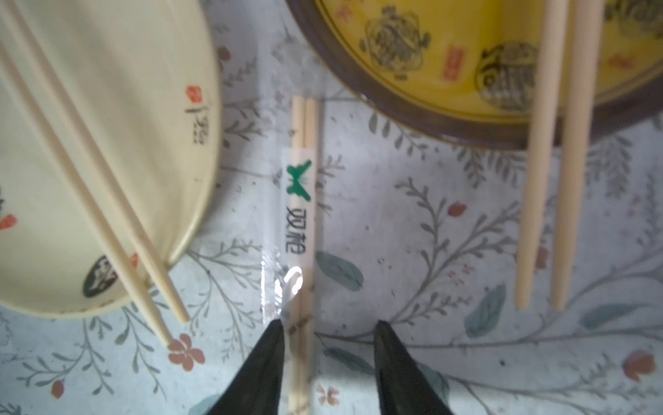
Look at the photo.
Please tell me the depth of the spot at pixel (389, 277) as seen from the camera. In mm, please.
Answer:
95
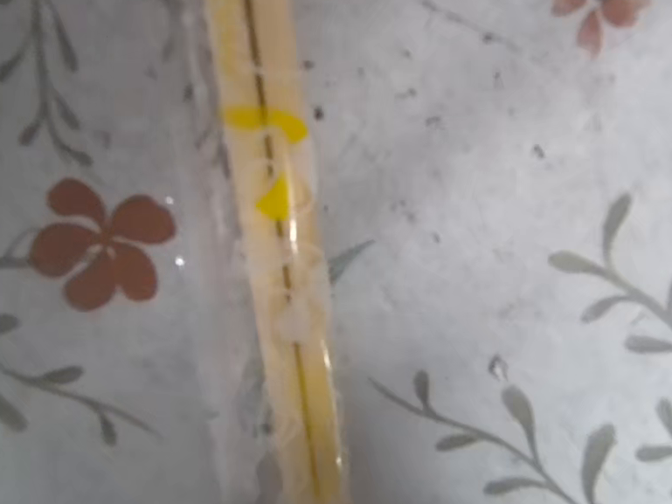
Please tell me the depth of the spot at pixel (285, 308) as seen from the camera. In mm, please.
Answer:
82
